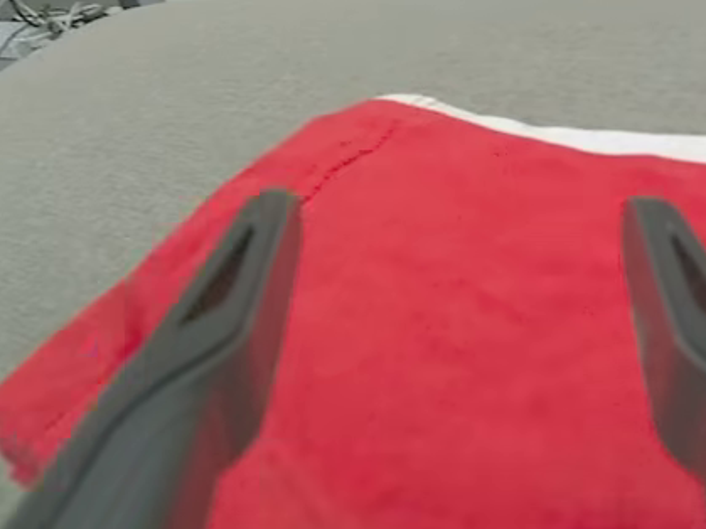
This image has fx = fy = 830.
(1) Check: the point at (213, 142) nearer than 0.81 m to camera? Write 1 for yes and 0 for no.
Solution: 1
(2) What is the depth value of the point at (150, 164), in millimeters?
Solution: I'd say 367 mm.
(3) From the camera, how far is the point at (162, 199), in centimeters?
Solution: 34 cm from the camera.
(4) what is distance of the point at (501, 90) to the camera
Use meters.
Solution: 0.32 m from the camera.
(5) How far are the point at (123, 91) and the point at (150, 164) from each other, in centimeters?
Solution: 10 cm
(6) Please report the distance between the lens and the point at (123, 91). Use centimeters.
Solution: It's about 45 cm away.
